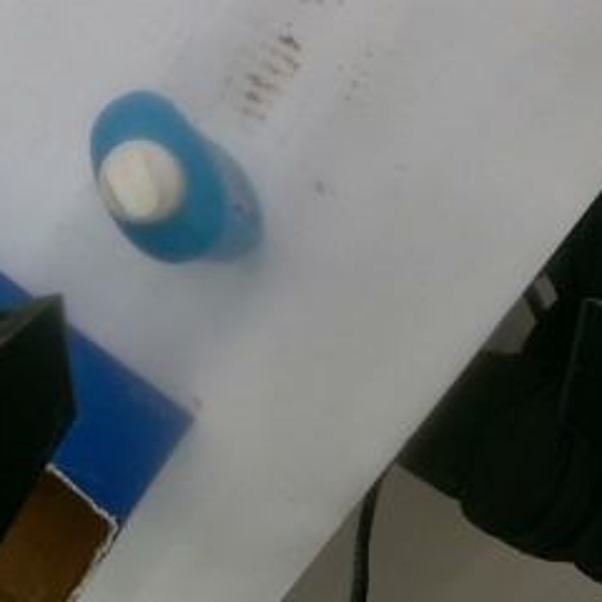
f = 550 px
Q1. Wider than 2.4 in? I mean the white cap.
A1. No.

